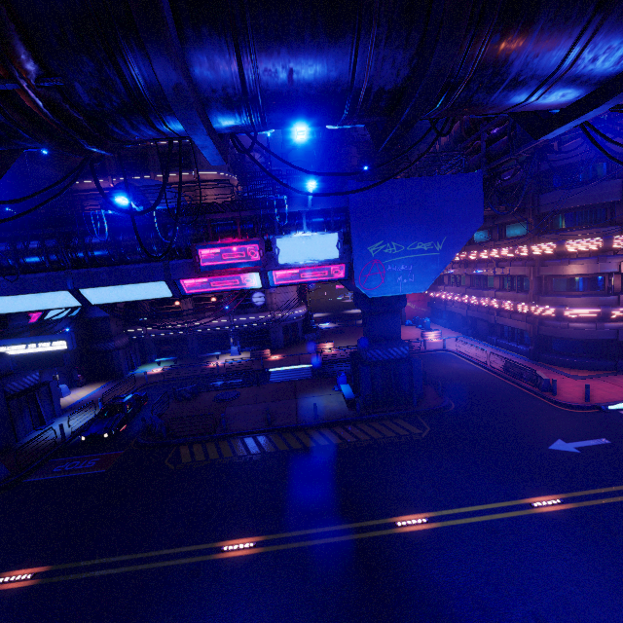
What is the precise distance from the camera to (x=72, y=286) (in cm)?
1630

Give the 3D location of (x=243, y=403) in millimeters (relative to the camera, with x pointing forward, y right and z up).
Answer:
(22781, -4948, -6728)

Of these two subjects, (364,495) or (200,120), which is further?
(364,495)

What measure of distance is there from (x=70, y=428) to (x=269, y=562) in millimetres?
18758

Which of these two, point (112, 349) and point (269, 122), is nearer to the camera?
point (269, 122)

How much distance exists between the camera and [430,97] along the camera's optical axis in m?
2.01

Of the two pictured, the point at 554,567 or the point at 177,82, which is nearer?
the point at 177,82

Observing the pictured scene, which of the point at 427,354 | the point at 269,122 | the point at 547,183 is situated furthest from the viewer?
the point at 427,354

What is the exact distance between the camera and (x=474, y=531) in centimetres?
1068

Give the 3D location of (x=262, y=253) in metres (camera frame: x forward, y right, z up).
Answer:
(16.34, -2.58, 3.04)

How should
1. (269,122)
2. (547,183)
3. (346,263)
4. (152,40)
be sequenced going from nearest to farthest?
(152,40)
(269,122)
(346,263)
(547,183)

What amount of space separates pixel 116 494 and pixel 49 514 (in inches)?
100

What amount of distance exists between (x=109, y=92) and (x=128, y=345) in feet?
128

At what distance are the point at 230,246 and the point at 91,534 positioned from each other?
1343cm

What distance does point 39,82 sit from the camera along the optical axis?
71.1 inches

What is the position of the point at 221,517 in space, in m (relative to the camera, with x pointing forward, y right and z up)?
(12.39, -3.58, -8.19)

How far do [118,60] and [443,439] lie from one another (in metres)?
18.4

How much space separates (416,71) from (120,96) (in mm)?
1874

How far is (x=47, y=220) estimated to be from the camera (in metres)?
14.6

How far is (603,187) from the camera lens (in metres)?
20.7

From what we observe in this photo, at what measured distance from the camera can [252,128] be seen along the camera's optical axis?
2525mm

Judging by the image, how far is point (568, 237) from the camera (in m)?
22.2

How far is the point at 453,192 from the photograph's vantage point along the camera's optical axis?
16688mm
